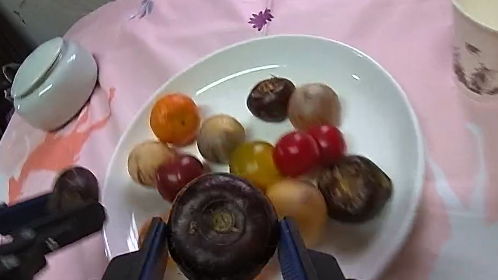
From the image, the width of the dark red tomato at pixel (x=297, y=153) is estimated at 2.9 centimetres.
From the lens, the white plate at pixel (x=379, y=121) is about 22.9 centimetres away.
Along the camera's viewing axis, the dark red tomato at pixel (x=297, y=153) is 20.2 centimetres out.
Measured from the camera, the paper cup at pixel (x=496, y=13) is 17.8 centimetres away.
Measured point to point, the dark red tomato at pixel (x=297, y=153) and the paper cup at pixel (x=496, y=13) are 19.5 centimetres apart.
